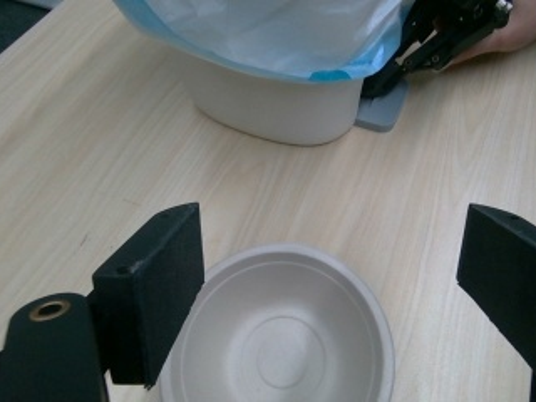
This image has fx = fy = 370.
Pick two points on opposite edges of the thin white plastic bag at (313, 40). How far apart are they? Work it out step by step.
Physical span ≈ 16.2 cm
Edge pixels: (166, 40), (399, 40)
Span in pixels = 399 - 166 = 233 px
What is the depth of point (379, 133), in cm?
33.9
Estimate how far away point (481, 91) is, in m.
0.358
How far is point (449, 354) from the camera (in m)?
0.243
